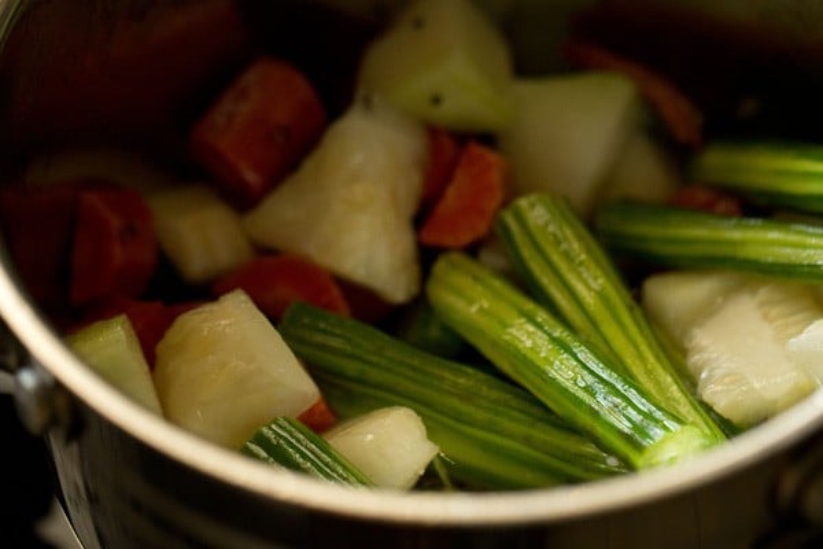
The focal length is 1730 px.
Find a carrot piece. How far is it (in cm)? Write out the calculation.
Pixel: (258, 129)
Edge pixels: (218, 184), (299, 72)
Span in the image = √((299 − 218)² + (184 − 72)²) = 138 px
True span ≈ 3.5 cm
Distance = focal length × true span ÷ span in the image = 1730 × 3.5 ÷ 138 = 43.9 cm
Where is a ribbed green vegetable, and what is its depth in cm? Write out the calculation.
Pixel: (446, 405)
Edge pixels: (281, 323), (622, 471)
Span in the image = √((622 − 281)² + (471 − 323)²) = 372 px
True span ≈ 8.2 cm
Distance = focal length × true span ÷ span in the image = 1730 × 8.2 ÷ 372 = 38.1 cm
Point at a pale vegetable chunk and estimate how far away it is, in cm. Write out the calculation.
Pixel: (353, 202)
Edge pixels: (328, 268), (391, 109)
Span in the image = √((391 − 328)² + (268 − 109)²) = 171 px
True span ≈ 4.2 cm
Distance = focal length × true span ÷ span in the image = 1730 × 4.2 ÷ 171 = 42.5 cm
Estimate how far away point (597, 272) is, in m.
0.398
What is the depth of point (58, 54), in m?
0.400
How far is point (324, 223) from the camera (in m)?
0.421
